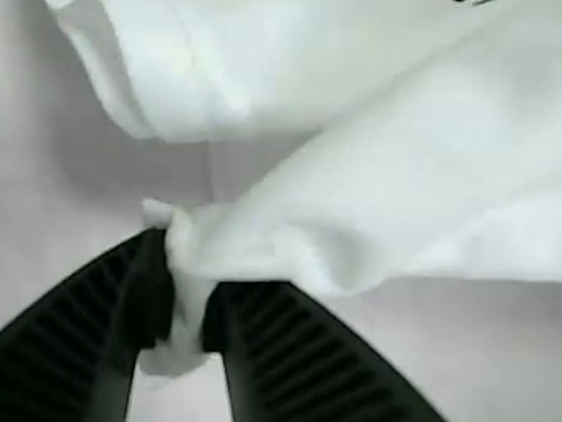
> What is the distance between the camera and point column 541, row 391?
16.9 centimetres
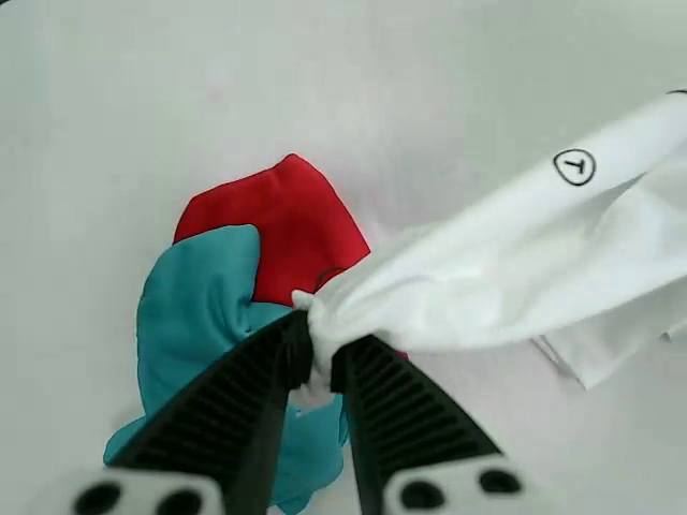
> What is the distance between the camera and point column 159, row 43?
34.9 centimetres
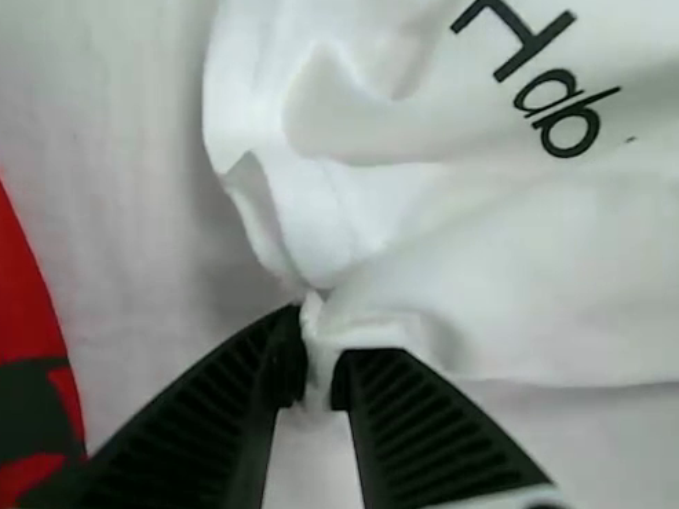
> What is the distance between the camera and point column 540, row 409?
13.9 centimetres
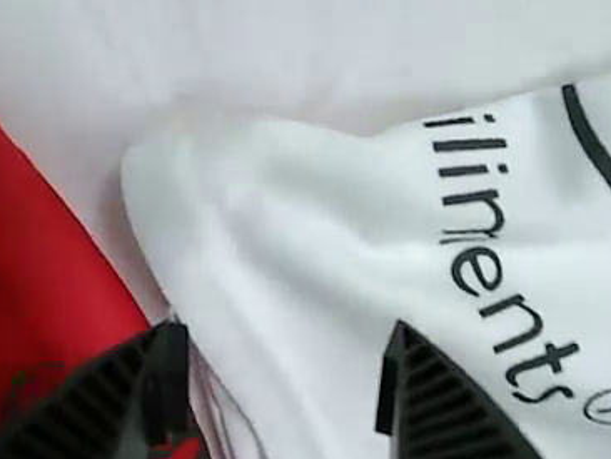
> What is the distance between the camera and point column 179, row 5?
16.5 centimetres
